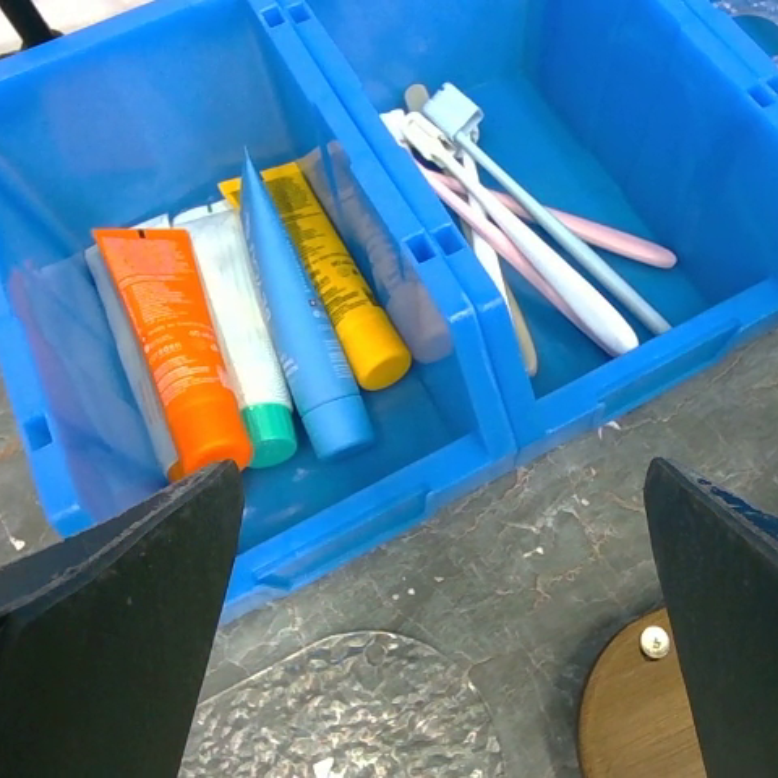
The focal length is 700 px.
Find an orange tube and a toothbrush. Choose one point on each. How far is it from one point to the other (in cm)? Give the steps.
Orange tube: pixel (146, 255), depth ≈ 33.8 cm
Toothbrush: pixel (453, 112), depth ≈ 36.8 cm
Difference across the image ≈ 16.9 cm
Depth difference = 36.8 - 33.8 = 3.0 cm
Total distance = √(difference across the image² + depth difference²) = √(16.9² + 3.0²) = 17.2 cm
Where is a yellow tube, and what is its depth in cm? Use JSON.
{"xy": [376, 352], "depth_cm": 32.2}
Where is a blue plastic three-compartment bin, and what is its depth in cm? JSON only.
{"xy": [654, 125], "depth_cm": 33.7}
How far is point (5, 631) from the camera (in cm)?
7.0
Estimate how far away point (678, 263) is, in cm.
36.7
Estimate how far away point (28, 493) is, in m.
0.332
